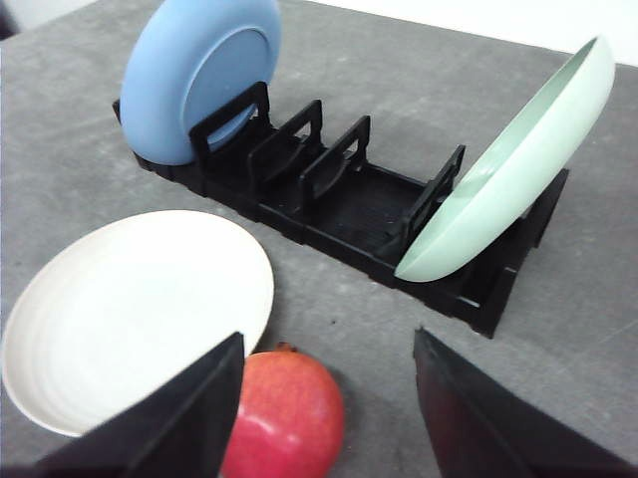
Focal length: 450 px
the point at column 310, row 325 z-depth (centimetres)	35.5
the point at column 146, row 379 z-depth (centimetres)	33.1
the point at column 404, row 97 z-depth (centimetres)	57.1
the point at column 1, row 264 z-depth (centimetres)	42.0
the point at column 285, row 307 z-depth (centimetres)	36.9
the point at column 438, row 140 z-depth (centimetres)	50.7
